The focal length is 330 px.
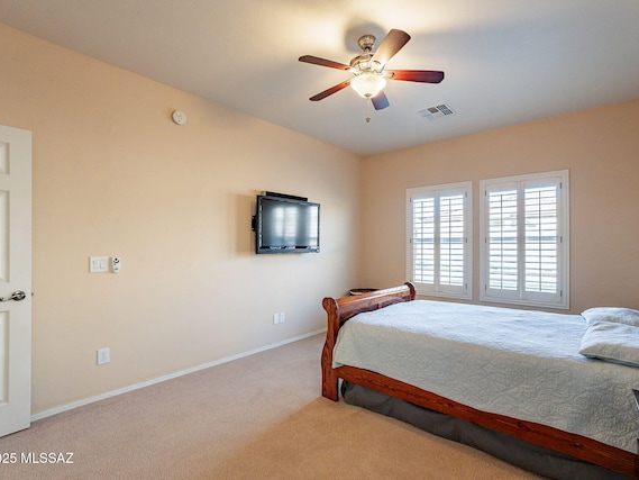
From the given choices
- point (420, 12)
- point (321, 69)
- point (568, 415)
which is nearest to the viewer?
point (568, 415)

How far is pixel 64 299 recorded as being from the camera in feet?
8.75

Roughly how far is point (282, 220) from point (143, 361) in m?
2.07

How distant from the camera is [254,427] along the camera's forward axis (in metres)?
2.35

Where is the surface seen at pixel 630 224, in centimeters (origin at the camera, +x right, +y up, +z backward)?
(326, 16, -326)

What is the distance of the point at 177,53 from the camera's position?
269cm

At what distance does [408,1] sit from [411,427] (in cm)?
285

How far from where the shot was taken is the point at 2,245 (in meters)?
2.36

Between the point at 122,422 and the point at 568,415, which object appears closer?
the point at 568,415

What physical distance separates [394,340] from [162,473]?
5.38ft

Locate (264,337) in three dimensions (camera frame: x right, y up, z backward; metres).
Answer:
(-0.67, -1.21, -4.07)

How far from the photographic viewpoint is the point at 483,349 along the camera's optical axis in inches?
79.3

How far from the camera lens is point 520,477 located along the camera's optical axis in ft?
5.82

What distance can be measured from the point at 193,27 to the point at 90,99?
1143 millimetres

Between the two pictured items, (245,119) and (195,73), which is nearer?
(195,73)

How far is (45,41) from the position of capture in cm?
259

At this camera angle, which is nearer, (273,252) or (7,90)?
(7,90)

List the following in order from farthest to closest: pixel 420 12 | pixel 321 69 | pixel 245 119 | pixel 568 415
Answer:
pixel 245 119, pixel 321 69, pixel 420 12, pixel 568 415

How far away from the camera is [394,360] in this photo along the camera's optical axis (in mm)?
2359

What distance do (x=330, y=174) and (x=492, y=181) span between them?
226 cm

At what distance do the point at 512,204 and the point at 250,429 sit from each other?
3.81 metres

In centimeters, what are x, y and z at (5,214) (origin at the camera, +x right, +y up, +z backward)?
(-216, 18, -236)

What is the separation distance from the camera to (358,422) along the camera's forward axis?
239cm
